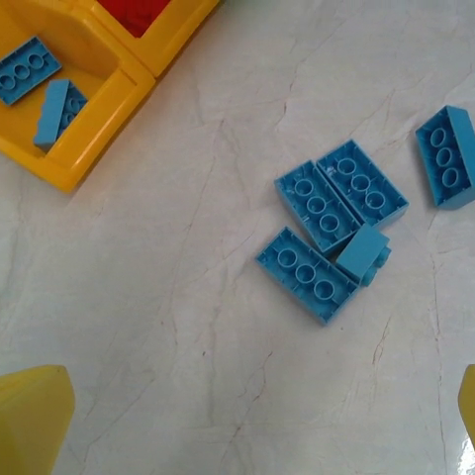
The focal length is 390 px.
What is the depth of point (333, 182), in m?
0.268
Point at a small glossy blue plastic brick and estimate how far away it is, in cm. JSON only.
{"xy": [453, 160], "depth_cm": 25.8}
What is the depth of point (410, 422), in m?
0.233
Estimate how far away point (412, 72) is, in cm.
31.6
